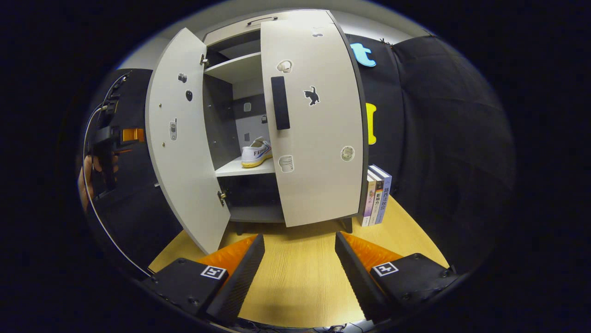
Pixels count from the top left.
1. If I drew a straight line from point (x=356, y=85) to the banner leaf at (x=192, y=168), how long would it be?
I can't find the banner leaf in this picture.
2. At which pixel can you see a shelf, and how far away, in cm?
(x=242, y=168), 46.9 cm
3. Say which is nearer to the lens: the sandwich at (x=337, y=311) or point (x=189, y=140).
There isn't a sandwich in this view.
